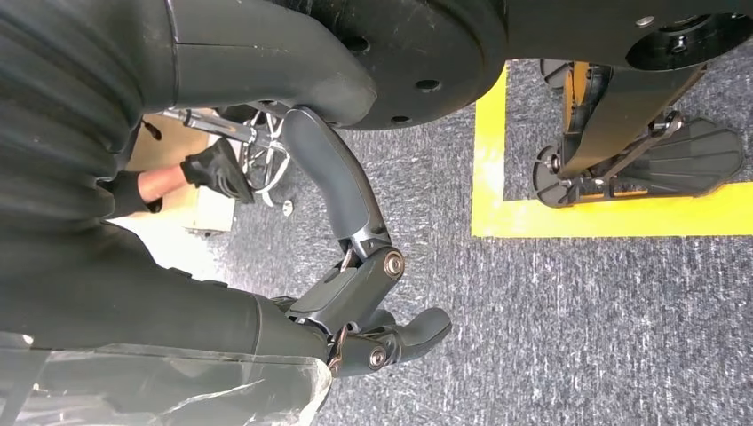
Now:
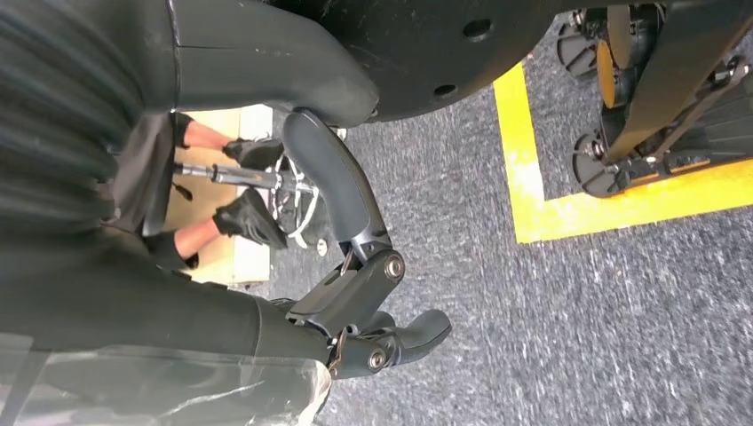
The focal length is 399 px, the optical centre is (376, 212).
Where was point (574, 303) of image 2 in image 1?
[510, 298]
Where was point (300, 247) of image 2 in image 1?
[266, 204]
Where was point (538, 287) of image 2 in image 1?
[482, 279]
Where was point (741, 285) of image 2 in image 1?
[648, 303]
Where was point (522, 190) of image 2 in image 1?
[484, 187]
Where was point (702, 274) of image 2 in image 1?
[621, 290]
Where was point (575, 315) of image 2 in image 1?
[510, 309]
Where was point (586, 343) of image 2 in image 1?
[514, 335]
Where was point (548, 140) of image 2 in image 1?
[516, 144]
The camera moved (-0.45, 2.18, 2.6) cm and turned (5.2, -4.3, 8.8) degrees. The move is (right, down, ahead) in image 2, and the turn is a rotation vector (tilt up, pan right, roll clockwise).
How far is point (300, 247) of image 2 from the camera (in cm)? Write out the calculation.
In image 1: (266, 204)
Lens distortion: small
Without the rotation = (266, 204) rotated by (-5.2, 4.3, -8.8) degrees = (300, 254)
Parallax in y = 254 - 247 = 7 px, too small to triangulate
Estimated depth ≈ 100.9 cm
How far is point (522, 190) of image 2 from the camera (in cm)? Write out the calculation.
In image 1: (484, 187)
Lens distortion: small
Without the rotation = (484, 187) rotated by (-5.2, 4.3, -8.8) degrees = (514, 204)
Parallax in y = 204 - 190 = 14 px
Pixels from centre = 204 - 212 = -8 px
Depth = (focal length · move down - pixels from centre · move ahead) / parallax = (399 · 2.18 - (-8) · 2.6) / 14 = (869.82 - (-20.8)) / 14 = 890.62 / 14 = 63.6 cm
